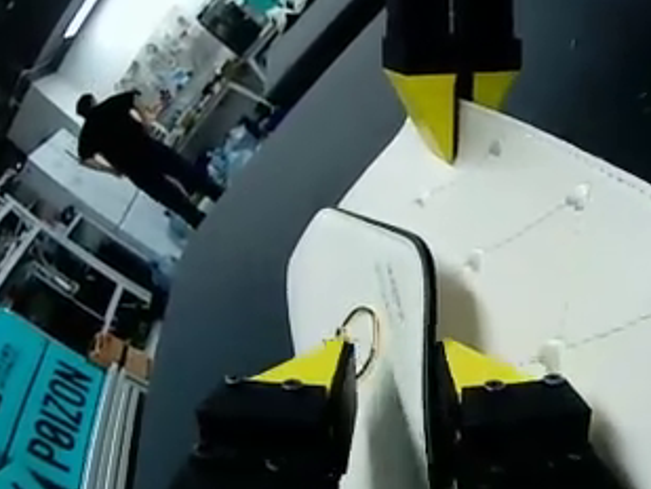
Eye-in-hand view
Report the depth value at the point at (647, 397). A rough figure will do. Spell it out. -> Seven centimetres.
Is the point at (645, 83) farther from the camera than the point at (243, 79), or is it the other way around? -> The point at (243, 79).
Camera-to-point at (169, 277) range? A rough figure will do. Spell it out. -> Four hundred four centimetres.
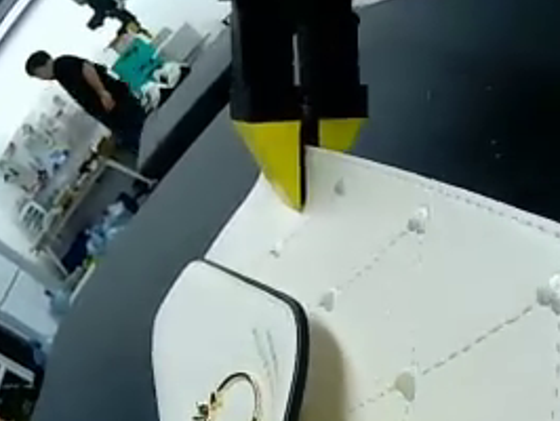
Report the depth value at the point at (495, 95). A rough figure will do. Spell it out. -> Twenty-two centimetres.
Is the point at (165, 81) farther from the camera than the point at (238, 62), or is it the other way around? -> The point at (165, 81).
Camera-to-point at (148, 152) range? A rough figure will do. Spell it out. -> One hundred sixteen centimetres.
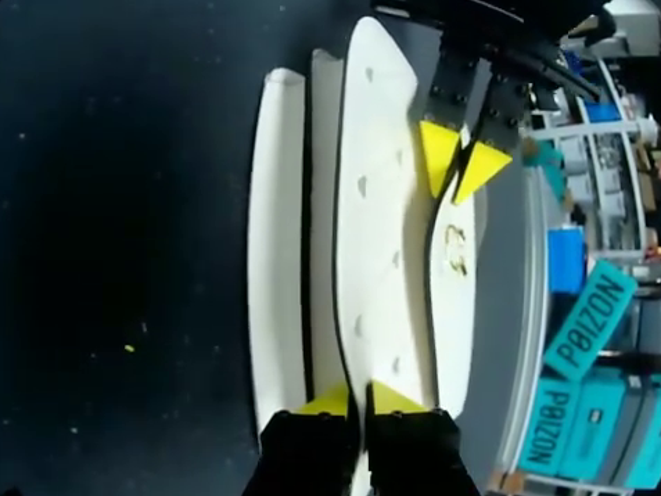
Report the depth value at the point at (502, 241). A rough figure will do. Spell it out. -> Thirty-five centimetres.
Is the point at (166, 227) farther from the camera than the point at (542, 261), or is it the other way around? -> The point at (542, 261).
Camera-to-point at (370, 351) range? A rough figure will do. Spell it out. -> Ten centimetres.
